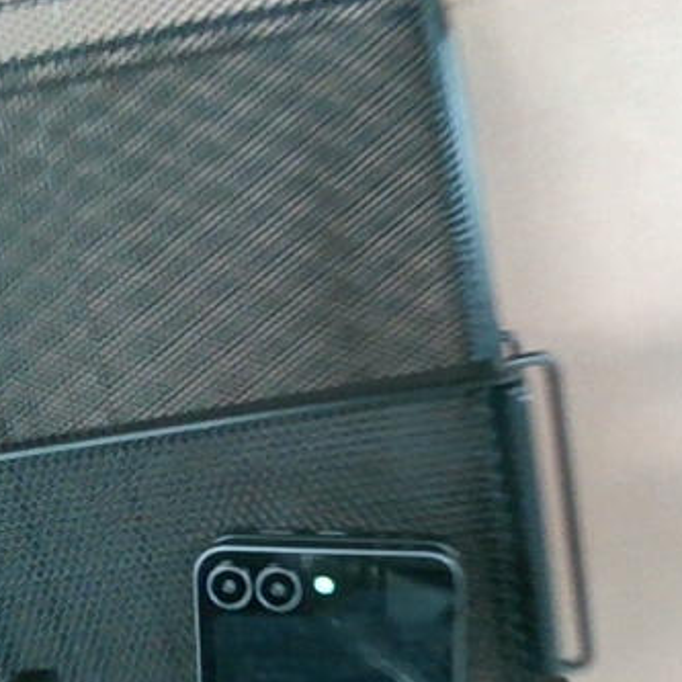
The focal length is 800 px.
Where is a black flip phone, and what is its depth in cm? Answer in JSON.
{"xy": [330, 680], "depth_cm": 21.5}
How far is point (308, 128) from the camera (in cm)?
32.3
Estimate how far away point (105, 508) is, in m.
0.223
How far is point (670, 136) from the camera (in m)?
0.317
